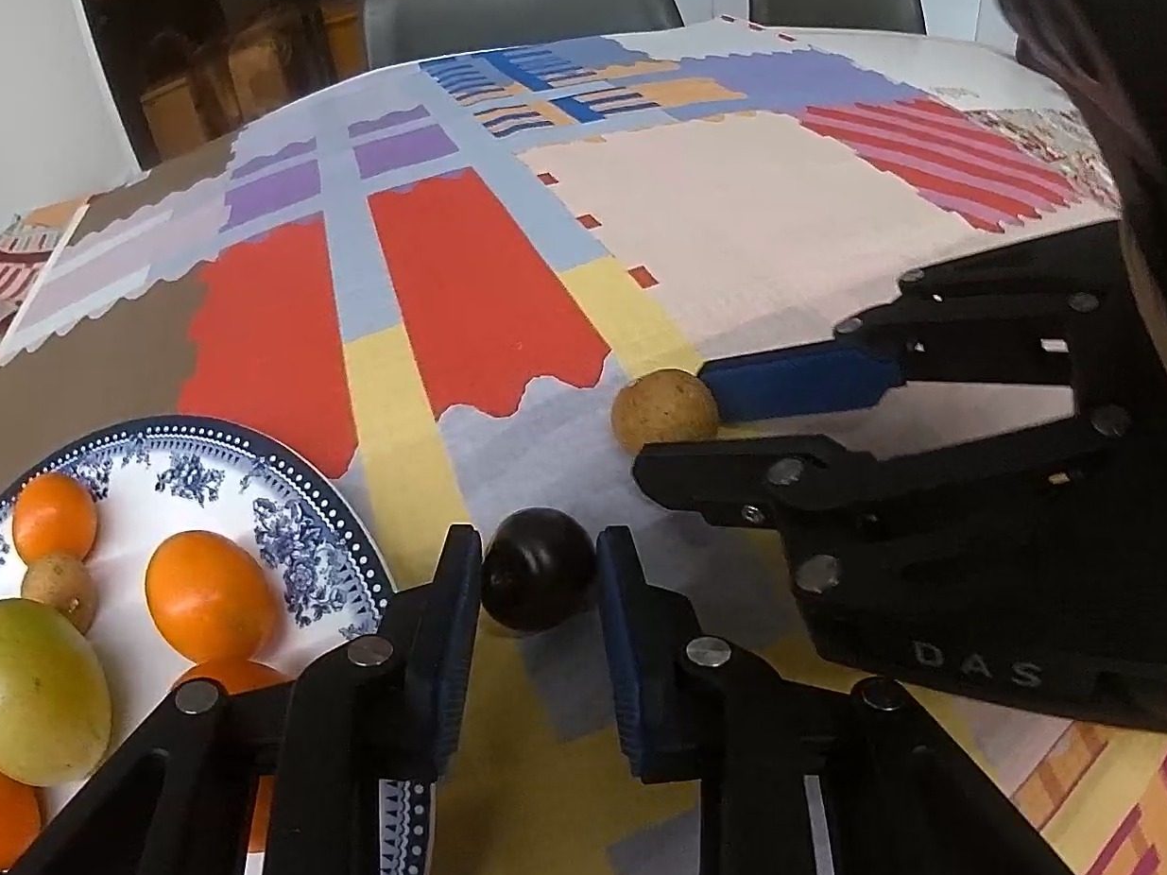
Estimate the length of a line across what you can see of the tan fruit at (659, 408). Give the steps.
Physical size ~ 2.7 cm
Opposite edges: (611, 419), (713, 398)
Size in pixels = sqrt((713 - 611)**2 + (419 - 398)**2) = 104 px
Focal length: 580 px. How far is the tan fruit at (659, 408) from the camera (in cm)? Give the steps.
Distance from the camera = focal length * physical size / size in pixels = 580 * 2.7 / 104 = 15.1 cm
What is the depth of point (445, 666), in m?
0.078
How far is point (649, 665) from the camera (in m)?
0.077
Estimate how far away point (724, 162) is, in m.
0.286
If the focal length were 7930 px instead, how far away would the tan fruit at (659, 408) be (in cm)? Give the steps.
Distance from the camera = focal length * physical size / size in pixels = 7930 * 2.7 / 104 = 205.9 cm
